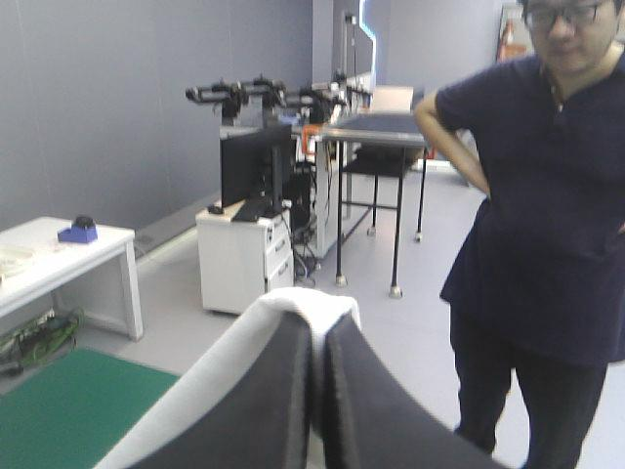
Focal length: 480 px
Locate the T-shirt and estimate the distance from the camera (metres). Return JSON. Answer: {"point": [304, 302], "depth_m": 0.12}
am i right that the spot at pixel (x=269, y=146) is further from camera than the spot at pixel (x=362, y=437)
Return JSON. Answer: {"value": true}
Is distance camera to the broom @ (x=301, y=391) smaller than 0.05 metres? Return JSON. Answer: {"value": null}
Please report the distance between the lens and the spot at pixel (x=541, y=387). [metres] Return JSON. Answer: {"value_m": 1.23}
